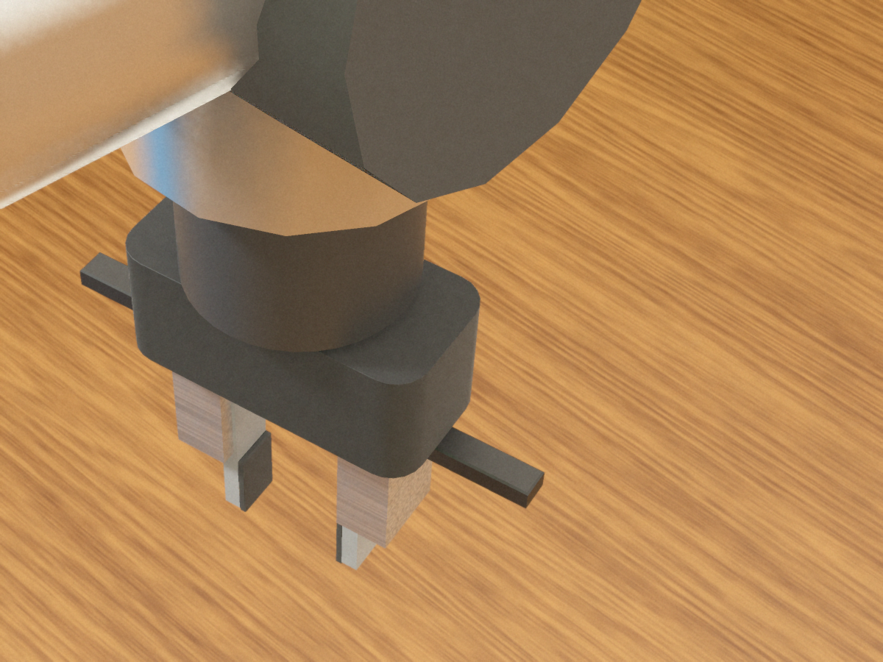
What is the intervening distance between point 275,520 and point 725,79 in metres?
0.853

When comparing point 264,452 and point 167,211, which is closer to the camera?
point 167,211

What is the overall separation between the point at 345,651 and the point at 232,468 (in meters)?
1.106

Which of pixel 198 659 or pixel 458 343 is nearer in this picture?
pixel 458 343

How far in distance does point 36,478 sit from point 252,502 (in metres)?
1.225

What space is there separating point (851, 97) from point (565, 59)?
73.32 inches

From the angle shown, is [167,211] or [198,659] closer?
[167,211]

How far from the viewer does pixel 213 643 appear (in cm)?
153.7

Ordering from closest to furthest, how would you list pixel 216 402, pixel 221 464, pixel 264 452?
pixel 216 402 < pixel 264 452 < pixel 221 464

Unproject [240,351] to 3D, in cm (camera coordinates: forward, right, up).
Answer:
(40.0, -4.7, -0.5)

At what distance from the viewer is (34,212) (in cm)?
189.3

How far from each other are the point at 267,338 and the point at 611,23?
10.4 cm

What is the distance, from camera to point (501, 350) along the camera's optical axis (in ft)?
5.884

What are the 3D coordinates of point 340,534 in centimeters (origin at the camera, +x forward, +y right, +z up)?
(45.4, -2.7, -5.3)

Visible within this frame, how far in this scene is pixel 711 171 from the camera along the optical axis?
2.000 m

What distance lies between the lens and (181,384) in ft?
1.440

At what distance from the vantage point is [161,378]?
1742 mm

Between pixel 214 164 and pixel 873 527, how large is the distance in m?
1.432

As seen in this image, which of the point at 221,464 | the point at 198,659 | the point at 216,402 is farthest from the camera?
the point at 221,464

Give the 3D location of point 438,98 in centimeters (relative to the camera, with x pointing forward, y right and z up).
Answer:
(28.9, -0.1, 3.9)

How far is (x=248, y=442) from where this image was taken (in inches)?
18.06

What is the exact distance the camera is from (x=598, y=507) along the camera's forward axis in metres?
1.663

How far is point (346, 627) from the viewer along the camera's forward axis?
5.105 ft
